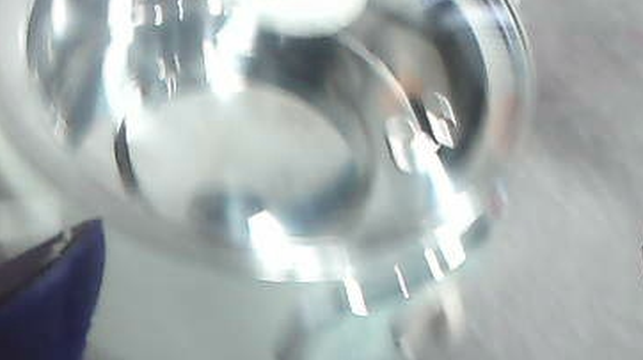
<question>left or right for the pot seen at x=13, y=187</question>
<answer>I'd say left.</answer>
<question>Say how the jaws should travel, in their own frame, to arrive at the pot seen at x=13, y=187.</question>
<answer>You'd move 0.134 m left, 0.070 m down and 0.149 m forward.</answer>
